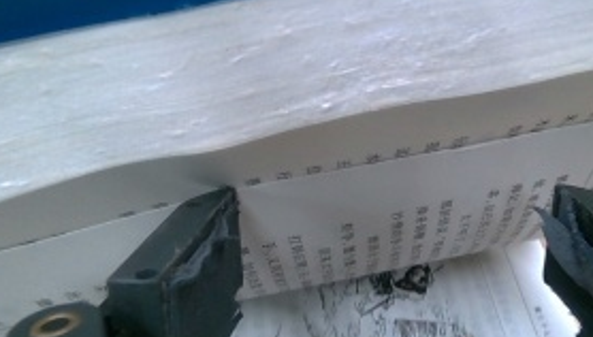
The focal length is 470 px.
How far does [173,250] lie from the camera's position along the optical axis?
74mm

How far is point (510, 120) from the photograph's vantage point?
105 millimetres

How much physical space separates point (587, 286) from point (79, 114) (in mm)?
100

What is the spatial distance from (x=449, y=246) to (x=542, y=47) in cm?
8.5

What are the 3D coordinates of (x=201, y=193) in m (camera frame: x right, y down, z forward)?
(-0.019, 0.005, 0.098)

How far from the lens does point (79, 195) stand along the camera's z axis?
11.3 cm

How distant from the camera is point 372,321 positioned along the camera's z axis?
18.2 centimetres

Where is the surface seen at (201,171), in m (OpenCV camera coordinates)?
(-0.018, 0.001, 0.092)

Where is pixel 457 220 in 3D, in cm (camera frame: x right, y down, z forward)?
(5.2, 1.7, 14.4)

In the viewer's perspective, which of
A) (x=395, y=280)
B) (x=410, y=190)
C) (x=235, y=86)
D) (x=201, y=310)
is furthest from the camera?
(x=395, y=280)

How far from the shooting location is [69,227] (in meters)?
0.104

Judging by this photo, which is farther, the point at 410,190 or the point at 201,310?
the point at 410,190

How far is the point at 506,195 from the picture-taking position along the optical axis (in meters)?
0.125

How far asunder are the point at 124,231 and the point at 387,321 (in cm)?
11.5

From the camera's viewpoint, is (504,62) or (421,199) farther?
(421,199)

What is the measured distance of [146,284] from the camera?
0.065m

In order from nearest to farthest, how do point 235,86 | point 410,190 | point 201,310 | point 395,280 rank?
1. point 201,310
2. point 235,86
3. point 410,190
4. point 395,280

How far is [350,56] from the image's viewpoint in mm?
102

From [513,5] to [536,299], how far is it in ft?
0.458

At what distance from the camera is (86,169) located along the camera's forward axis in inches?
4.23

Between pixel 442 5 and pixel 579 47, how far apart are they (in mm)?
36
